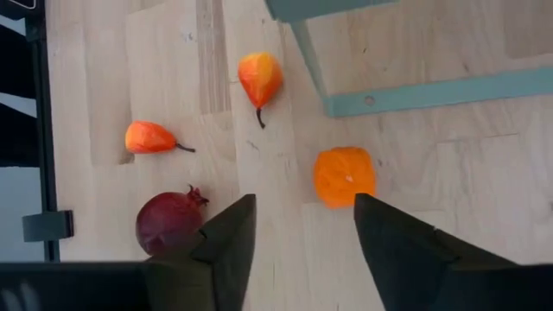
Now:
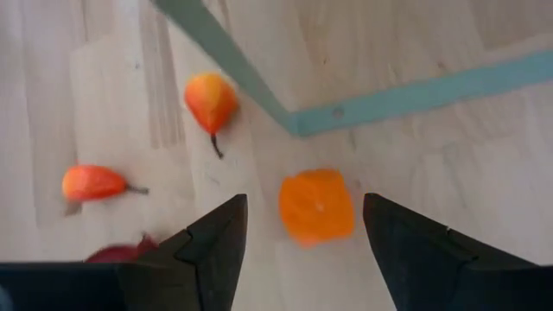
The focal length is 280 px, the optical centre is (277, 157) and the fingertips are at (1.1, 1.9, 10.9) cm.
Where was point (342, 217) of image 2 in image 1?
[367, 188]
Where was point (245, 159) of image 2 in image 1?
[285, 131]
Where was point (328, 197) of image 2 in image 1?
[356, 171]
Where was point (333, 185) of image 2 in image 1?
[361, 161]
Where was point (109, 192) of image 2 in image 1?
[162, 147]
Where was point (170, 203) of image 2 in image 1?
[214, 163]
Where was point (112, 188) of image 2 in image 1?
[165, 145]
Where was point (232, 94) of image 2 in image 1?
[280, 74]
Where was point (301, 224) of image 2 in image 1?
[333, 190]
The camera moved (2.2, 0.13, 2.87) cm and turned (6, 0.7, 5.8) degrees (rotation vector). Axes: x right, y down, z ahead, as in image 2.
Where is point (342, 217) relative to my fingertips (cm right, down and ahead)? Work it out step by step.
Same point in image 1: (367, 188)
Lens distortion: small
Corrected for the turn = (367, 188) rotated by (-6, -0.7, -5.8) degrees = (369, 209)
Disparity in x = 369 - 342 = 27 px
Pixels from centre = 369 - 277 = 92 px
Depth = (focal length × move right - pixels from centre × move ahead) / disparity = (280 × 2.2 - 92 × 2.87) / 27 = (616 - 264.04) / 27 = 351.96 / 27 = 13.0 cm
Right of the camera = (x - centre x) × depth / focal length = (342 - 277) × 13.0 / 280 = 3.0 cm
Down from the camera = (y - centre y) × depth / focal length = (217 - 157) × 13.0 / 280 = 2.8 cm
Offset = (right, down, depth) - fingertips = (3.0, 2.8, 13.0) - (1.1, 1.9, 10.9) = (1.9, 0.9, 2.1) cm
Between the fingers? no
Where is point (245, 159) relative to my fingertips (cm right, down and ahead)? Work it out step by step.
Same point in image 1: (285, 131)
Lens distortion: small
Corrected for the turn = (285, 131) rotated by (-6, -0.7, -5.8) degrees = (280, 160)
Disparity in x = 280 - 245 = 35 px
Pixels from centre = 280 - 277 = 3 px
Depth = (focal length × move right - pixels from centre × move ahead) / disparity = (280 × 2.2 - 3 × 2.87) / 35 = (616 - 8.61) / 35 = 607.39 / 35 = 17.4 cm
Right of the camera = (x - centre x) × depth / focal length = (245 - 277) × 17.4 / 280 = -2.0 cm
Down from the camera = (y - centre y) × depth / focal length = (159 - 157) × 17.4 / 280 = 0.1 cm
Offset = (right, down, depth) - fingertips = (-2.0, 0.1, 17.4) - (1.1, 1.9, 10.9) = (-3.1, -1.8, 6.5) cm
Between the fingers? no
